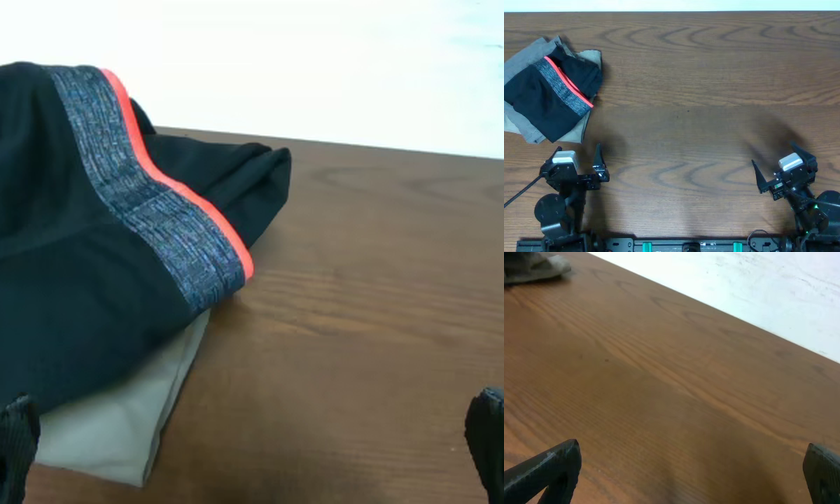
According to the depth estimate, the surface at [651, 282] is 0.649 meters from the camera.
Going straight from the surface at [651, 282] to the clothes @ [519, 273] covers 0.307 meters.
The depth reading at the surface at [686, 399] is 0.335 meters.
